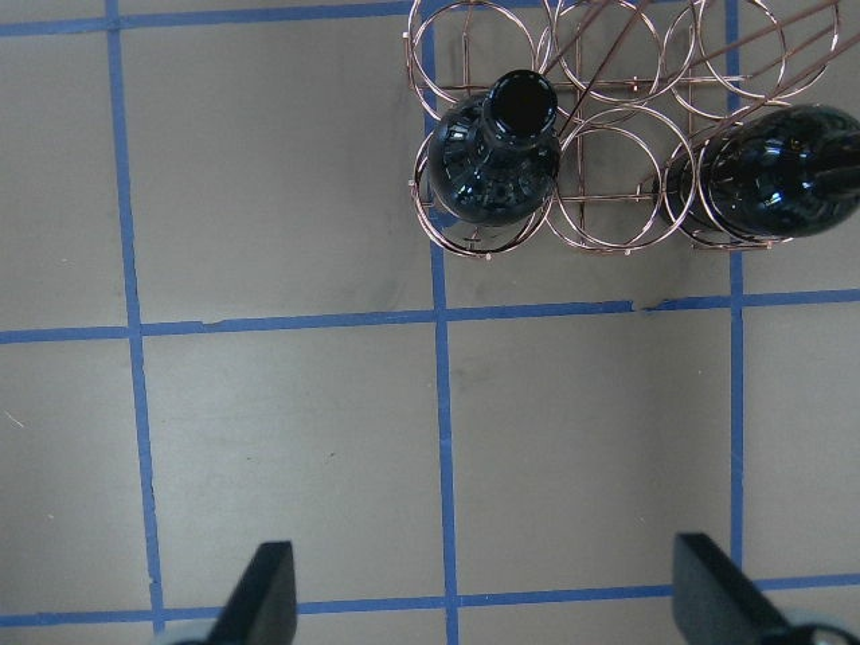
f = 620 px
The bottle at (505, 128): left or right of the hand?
It's right for the bottle at (505, 128).
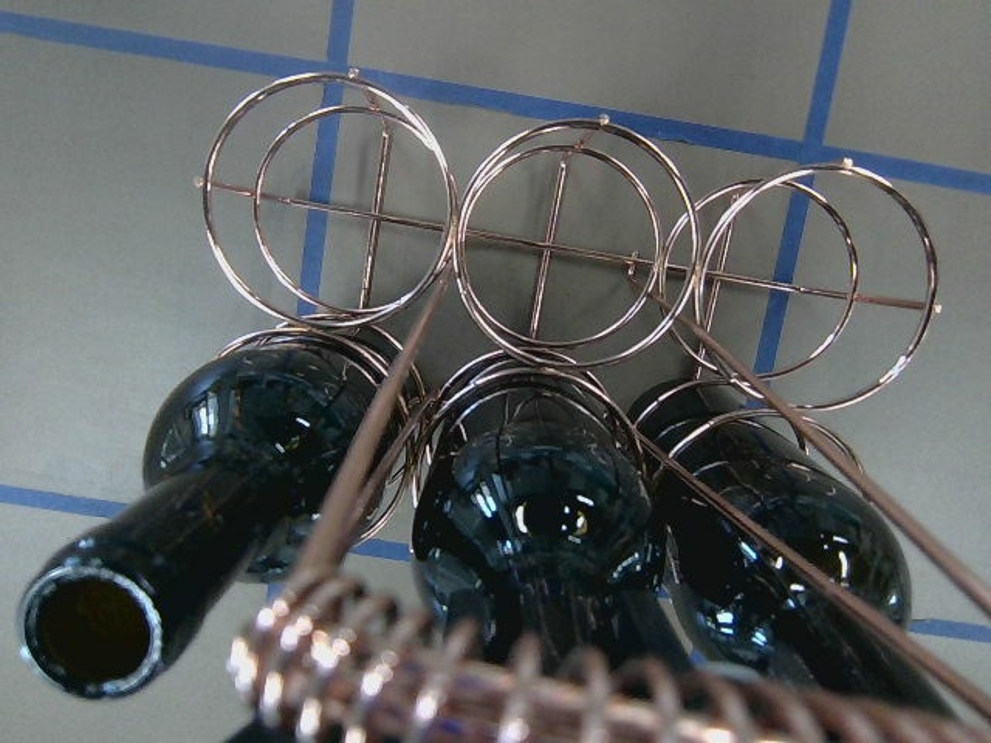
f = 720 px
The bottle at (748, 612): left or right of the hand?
It's right for the bottle at (748, 612).
